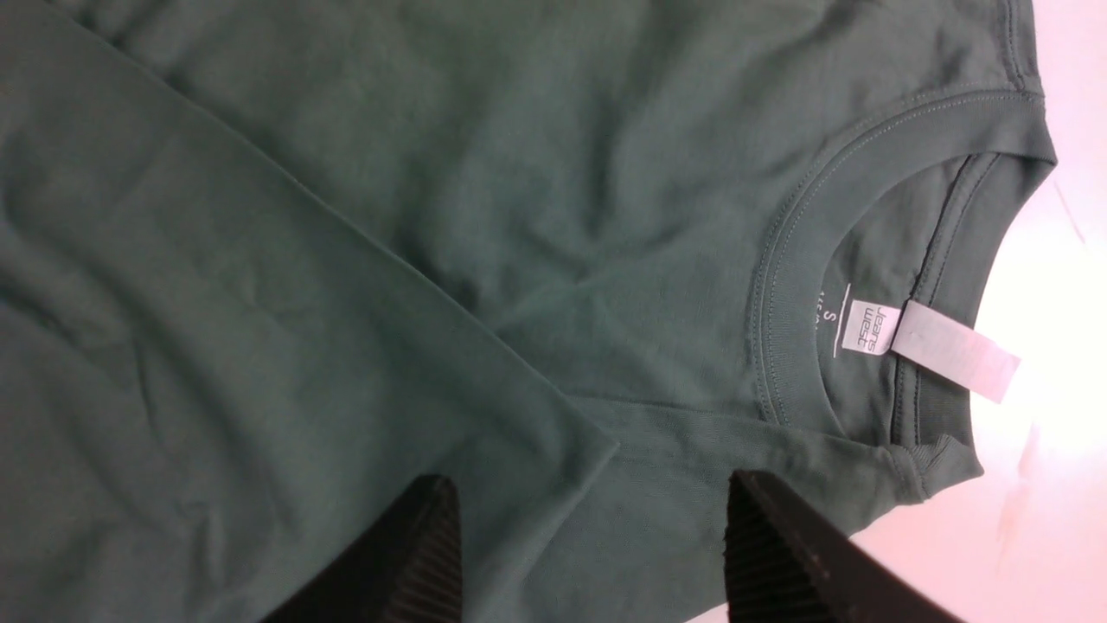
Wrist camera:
Input: Which side of the image centre is crowded by the white label at (x=874, y=318), right or left?
Output: right
Input: Pulling the white label at (x=874, y=318) to centre it in the picture: is the leading edge its right or left side?
Output: left
